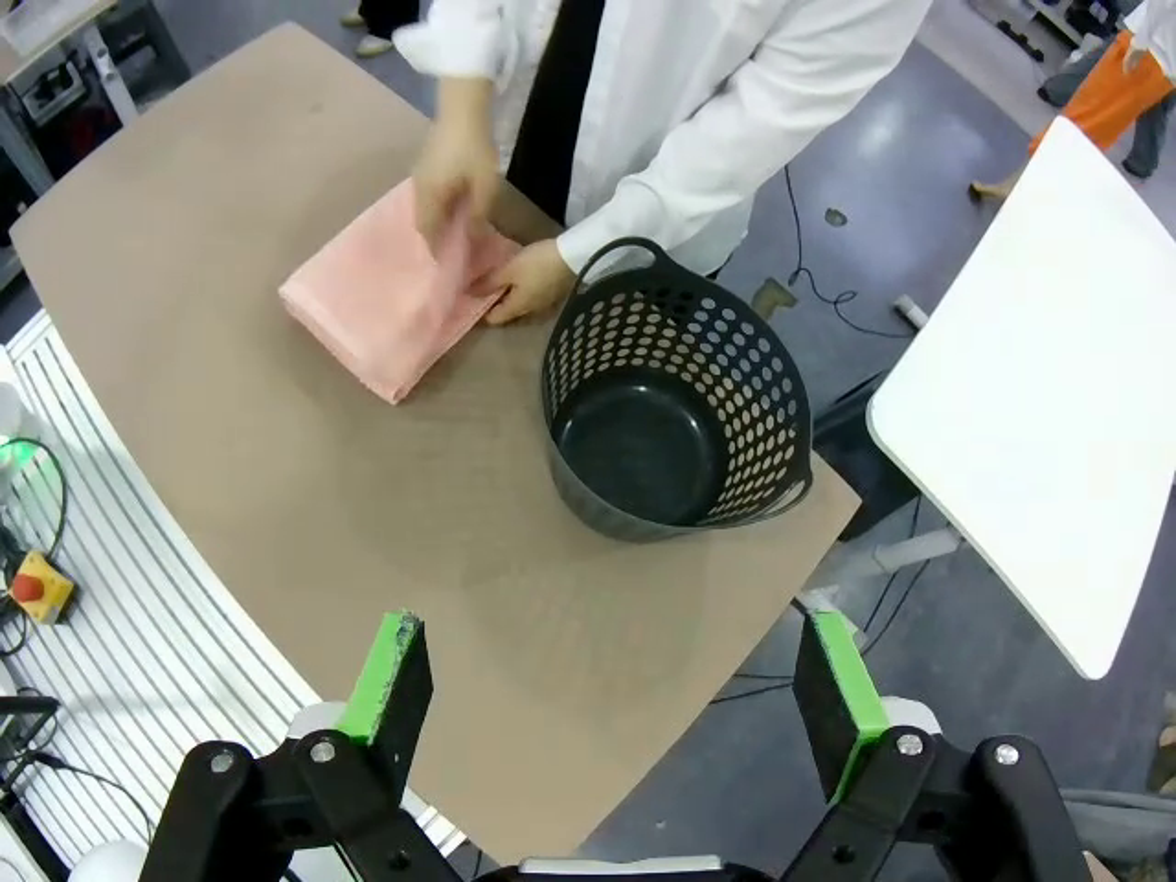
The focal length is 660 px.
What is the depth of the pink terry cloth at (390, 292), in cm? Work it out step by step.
Actual size ≈ 20.7 cm
Edge pixels: (332, 352), (466, 215)
Size in pixels = √((466 - 332)² + (352 - 215)²) = 192 px
Distance = focal length × actual size / size in pixels = 660 × 20.7 / 192 = 71.2 cm
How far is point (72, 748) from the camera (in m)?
0.66
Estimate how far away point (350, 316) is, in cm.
67.2
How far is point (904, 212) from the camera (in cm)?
213.8
